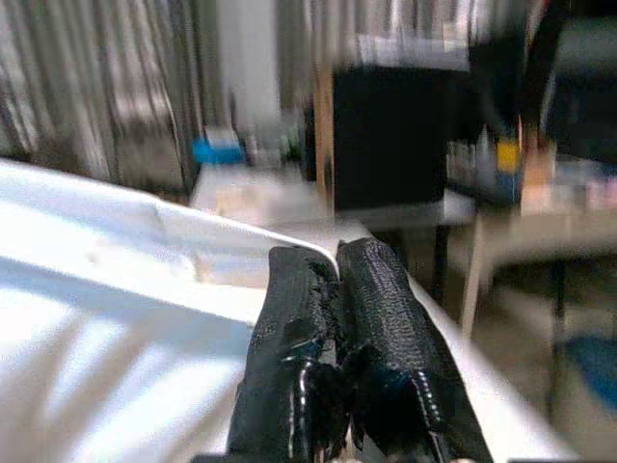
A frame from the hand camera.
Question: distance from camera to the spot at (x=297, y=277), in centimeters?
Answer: About 7.2cm

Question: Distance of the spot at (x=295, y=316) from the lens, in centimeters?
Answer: About 6.3cm

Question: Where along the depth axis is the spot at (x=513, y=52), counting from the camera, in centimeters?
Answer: About 98.1cm

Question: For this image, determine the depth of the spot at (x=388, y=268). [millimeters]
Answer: About 75mm

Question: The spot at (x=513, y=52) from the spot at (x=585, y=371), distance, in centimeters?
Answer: About 82.4cm

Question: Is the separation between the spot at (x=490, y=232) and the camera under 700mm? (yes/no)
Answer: No

